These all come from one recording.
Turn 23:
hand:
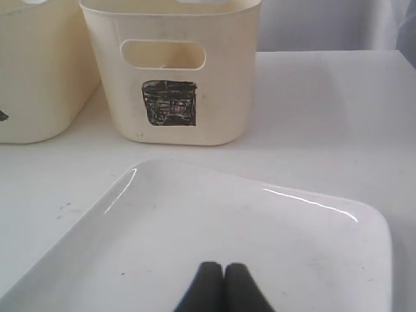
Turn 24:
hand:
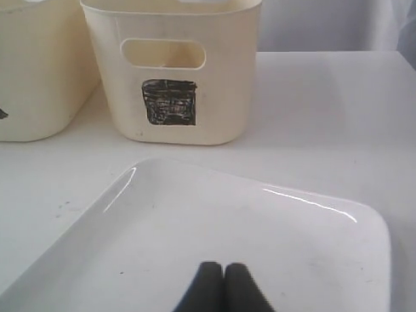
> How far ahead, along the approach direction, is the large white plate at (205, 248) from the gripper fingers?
about 20.1 cm
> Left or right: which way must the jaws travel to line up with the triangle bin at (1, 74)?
left
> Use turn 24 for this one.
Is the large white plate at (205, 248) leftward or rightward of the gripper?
left
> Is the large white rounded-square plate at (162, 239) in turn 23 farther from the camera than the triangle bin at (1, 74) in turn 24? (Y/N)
N
